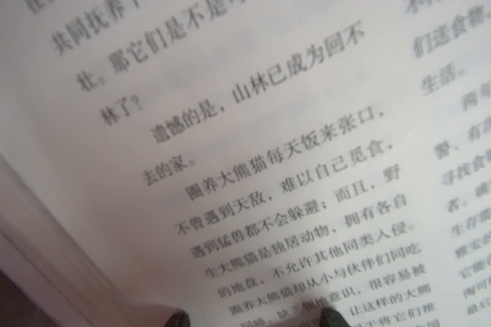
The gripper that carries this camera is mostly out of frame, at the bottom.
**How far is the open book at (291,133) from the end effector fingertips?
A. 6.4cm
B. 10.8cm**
A.

